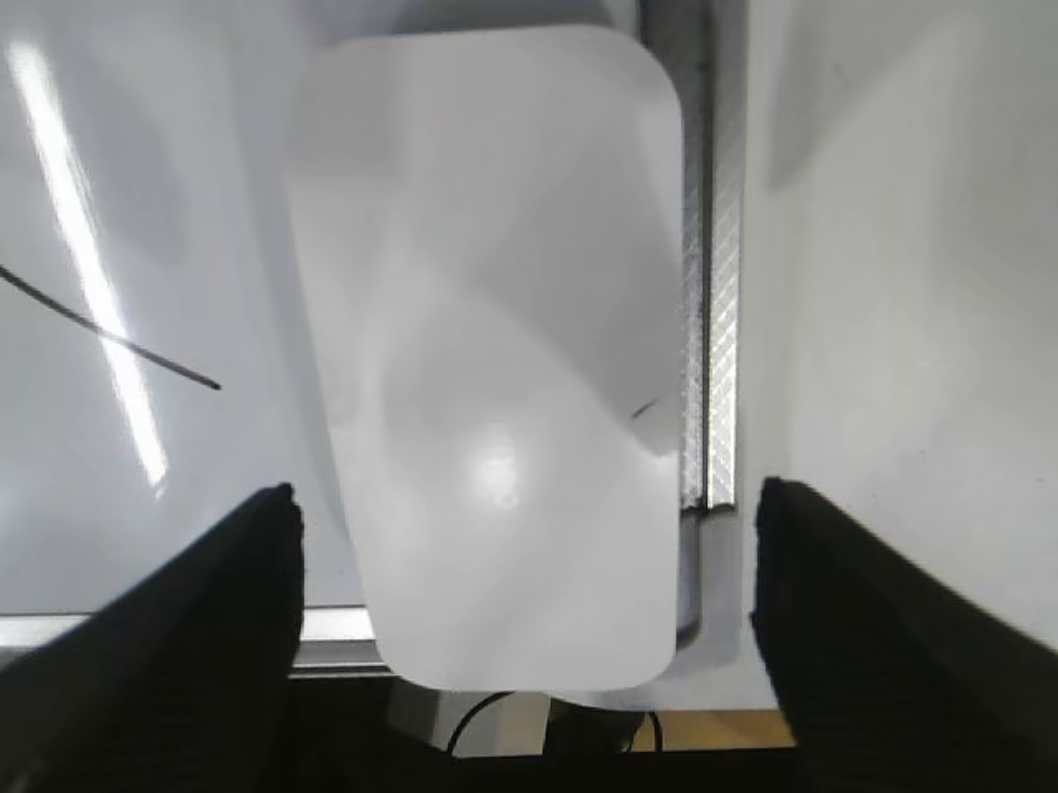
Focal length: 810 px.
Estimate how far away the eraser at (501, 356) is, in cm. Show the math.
True size ≈ 6.0 cm
Edge pixels: (317, 358), (679, 355)
Apparent size = √((679 - 317)² + (358 - 355)²) = 362 px
Distance = focal length · true size / apparent size = 810 · 6.0 / 362 = 13.4 cm
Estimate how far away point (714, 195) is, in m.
0.151
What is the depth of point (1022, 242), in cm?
16.0
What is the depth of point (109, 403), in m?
0.177
